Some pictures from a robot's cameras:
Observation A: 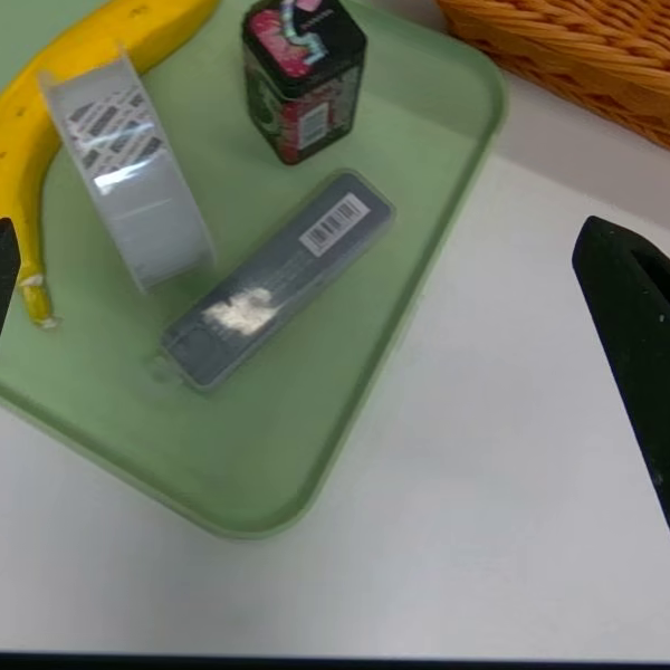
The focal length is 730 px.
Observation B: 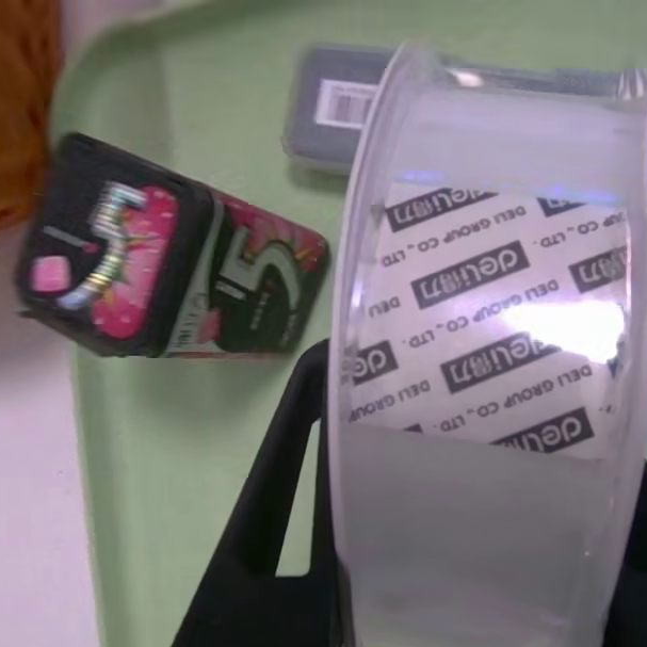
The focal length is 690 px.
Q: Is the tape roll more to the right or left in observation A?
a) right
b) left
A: b
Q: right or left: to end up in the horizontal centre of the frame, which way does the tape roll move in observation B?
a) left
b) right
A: a
